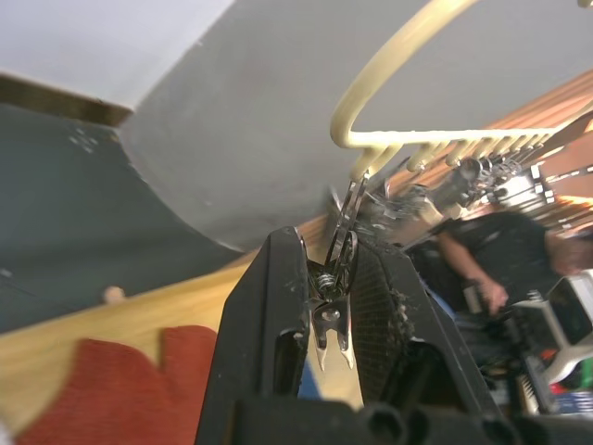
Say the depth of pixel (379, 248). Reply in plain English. Seen from the camera, pixel (379, 248) lies at a depth of 8.2 centimetres.
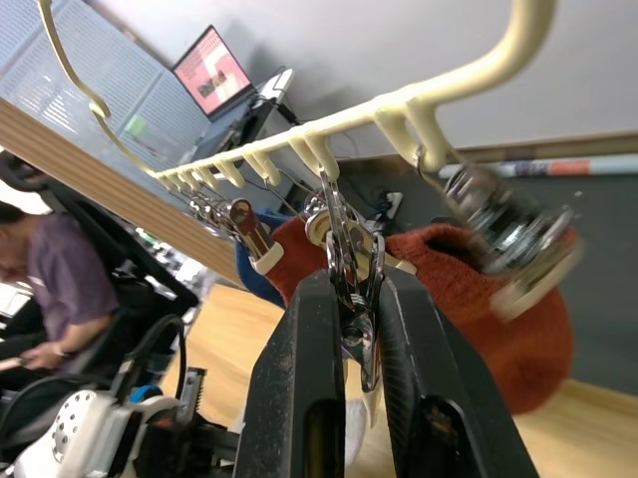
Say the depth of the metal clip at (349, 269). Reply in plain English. Seen from the camera, the metal clip at (349, 269) lies at a depth of 9.5 centimetres.
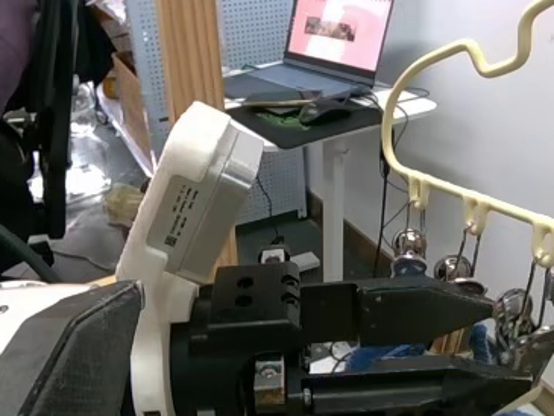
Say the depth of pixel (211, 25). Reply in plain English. Seen from the camera, pixel (211, 25) lies at a depth of 48.9 centimetres.
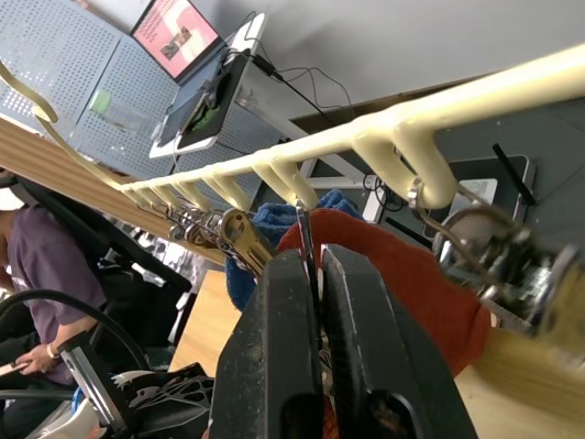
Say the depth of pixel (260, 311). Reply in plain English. Seen from the camera, pixel (260, 311) lies at a depth of 7.3 centimetres.
